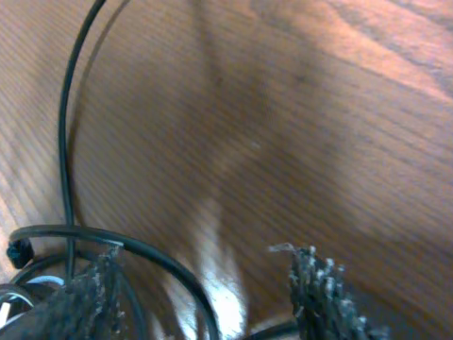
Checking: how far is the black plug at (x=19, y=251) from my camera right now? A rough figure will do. 17 centimeters
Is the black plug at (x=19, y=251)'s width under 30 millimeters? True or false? True
